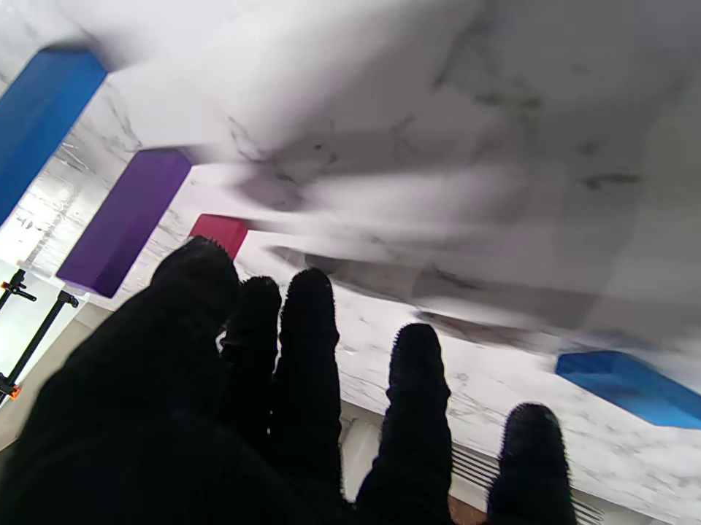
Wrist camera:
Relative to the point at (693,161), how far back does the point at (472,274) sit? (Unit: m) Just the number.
0.050

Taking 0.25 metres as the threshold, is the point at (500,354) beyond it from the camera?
no

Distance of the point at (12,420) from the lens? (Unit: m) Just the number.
0.777

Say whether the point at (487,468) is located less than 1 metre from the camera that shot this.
yes

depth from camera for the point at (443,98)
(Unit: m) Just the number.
0.064

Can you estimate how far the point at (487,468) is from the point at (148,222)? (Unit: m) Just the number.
0.542

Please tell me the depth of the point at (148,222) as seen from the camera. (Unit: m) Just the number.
0.099

